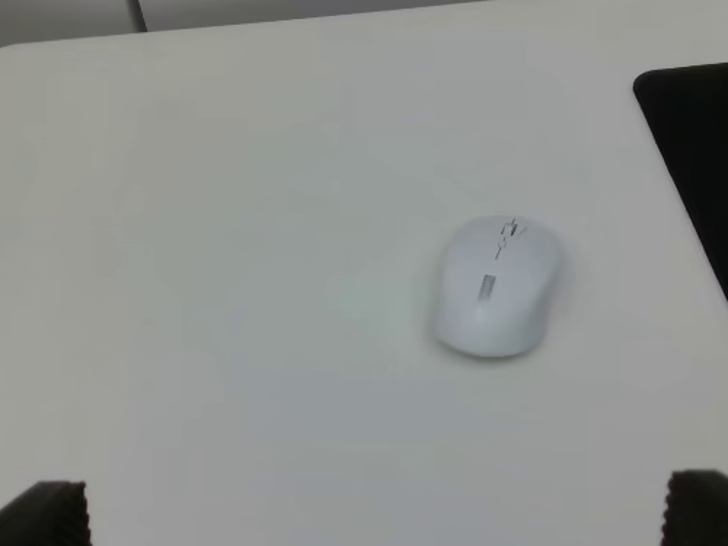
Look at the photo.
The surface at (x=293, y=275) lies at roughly 44.9 centimetres from the camera.
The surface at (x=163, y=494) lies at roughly 37.2 centimetres from the camera.
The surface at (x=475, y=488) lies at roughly 37.0 centimetres from the camera.
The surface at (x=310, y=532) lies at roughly 35.9 centimetres from the camera.
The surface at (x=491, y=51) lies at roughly 56.6 centimetres from the camera.
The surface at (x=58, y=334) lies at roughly 43.0 centimetres from the camera.
